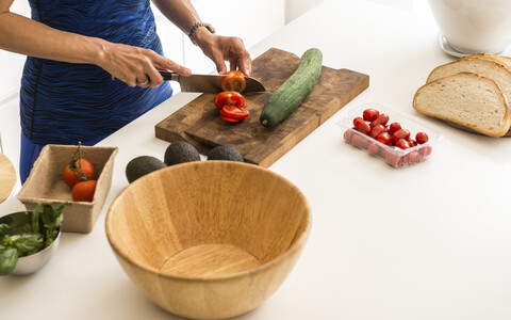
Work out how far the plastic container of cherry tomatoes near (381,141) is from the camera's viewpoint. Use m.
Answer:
About 1.755 m.
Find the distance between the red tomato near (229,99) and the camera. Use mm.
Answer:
1838 mm.
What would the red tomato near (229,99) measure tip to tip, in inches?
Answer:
Probably 2.3 in.
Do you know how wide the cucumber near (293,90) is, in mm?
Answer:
The cucumber near (293,90): about 53 mm.
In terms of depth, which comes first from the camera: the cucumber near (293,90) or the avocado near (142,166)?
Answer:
The closer one is the avocado.
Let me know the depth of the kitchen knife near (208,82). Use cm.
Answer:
It's about 190.5 cm away.
